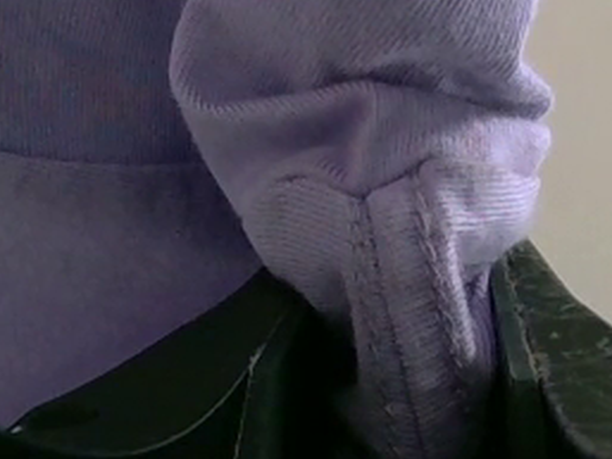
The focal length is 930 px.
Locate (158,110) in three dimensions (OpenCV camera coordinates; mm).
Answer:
(-21, -18, 142)

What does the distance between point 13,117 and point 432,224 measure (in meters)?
0.075

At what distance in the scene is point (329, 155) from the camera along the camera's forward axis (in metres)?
0.107

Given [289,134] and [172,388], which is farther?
[289,134]

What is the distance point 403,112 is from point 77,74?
0.060m

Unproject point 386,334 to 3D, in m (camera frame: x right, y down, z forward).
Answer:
(0.009, 0.011, 0.104)

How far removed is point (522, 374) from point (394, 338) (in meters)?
0.022

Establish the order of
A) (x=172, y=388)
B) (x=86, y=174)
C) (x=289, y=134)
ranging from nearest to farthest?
(x=172, y=388)
(x=289, y=134)
(x=86, y=174)

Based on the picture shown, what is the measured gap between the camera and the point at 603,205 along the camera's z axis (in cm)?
73.7

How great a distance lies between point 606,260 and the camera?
741 millimetres

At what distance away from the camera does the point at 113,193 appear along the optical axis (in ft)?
0.483

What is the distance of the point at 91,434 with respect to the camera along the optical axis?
7.2 centimetres

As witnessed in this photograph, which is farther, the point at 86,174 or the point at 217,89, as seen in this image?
the point at 86,174

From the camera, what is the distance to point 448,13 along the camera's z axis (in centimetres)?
10.1

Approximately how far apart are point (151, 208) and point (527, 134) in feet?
0.206

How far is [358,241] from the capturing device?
10.2 cm

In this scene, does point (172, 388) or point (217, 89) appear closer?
point (172, 388)

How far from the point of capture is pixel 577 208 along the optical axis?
74.5cm

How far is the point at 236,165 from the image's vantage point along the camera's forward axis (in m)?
0.113

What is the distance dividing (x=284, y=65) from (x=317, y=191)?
15mm

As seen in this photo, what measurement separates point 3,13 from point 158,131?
1.07 inches

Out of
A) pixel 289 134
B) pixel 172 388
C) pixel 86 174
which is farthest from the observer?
pixel 86 174

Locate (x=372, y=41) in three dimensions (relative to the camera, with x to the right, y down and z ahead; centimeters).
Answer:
(0.7, -2.1, 10.2)
